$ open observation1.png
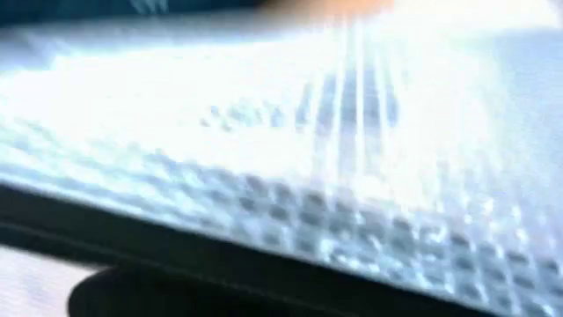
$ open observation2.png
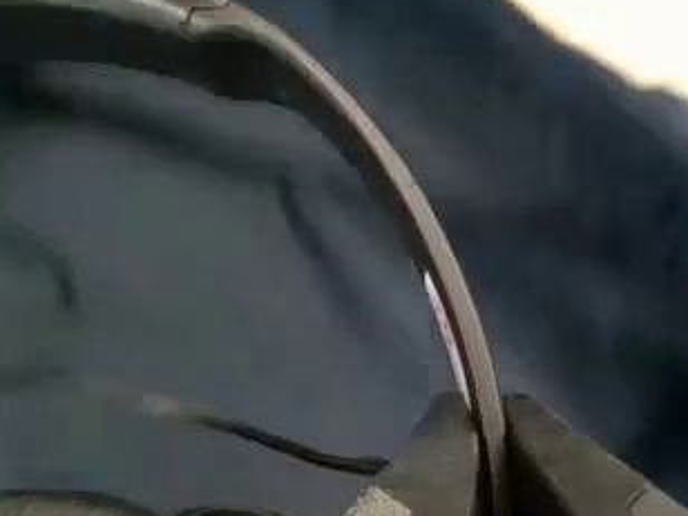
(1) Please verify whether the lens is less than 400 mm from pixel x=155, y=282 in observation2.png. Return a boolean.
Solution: True
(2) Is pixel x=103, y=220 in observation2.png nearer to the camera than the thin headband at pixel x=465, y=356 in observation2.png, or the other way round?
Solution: thin headband at pixel x=465, y=356 in observation2.png
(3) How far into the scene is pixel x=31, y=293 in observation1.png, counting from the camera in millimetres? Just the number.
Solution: 208
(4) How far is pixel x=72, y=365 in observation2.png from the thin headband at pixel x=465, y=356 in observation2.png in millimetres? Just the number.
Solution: 163
